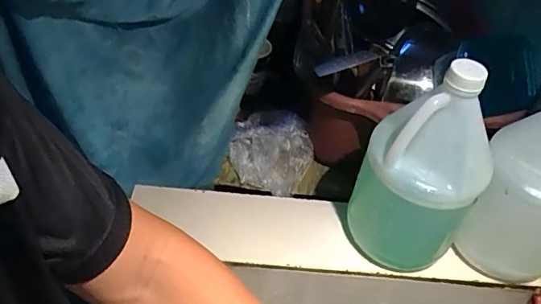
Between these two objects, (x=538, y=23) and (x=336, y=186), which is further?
(x=538, y=23)

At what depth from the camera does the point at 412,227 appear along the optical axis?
61.9 cm

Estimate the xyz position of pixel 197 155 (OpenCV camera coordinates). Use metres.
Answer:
(-0.117, 0.006, 0.783)

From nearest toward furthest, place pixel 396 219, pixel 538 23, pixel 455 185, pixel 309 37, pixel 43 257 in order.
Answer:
pixel 43 257
pixel 455 185
pixel 396 219
pixel 309 37
pixel 538 23

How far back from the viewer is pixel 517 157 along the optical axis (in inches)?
23.27

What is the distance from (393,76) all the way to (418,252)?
0.34m

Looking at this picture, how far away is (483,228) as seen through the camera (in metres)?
0.65

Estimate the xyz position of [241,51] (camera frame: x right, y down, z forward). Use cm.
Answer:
(-4.1, -14.1, 68.2)

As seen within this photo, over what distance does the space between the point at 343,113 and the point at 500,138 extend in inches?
9.42

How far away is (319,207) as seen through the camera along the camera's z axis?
75.0 centimetres

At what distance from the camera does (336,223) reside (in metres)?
0.73

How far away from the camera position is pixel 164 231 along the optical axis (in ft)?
1.18

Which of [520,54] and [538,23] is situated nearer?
[520,54]

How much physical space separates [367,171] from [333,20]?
0.26 m

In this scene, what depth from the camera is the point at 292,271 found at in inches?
26.69

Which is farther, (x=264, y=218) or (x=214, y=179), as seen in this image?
(x=214, y=179)

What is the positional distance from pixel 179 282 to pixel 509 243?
48.2 centimetres

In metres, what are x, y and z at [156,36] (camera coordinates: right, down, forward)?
(-0.184, -0.187, 0.786)

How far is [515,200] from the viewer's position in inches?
23.29

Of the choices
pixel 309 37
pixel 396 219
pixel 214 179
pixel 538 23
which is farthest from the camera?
pixel 538 23

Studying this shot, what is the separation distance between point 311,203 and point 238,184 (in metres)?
0.15

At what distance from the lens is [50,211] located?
11.48 inches

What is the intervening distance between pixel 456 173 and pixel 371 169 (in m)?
0.10
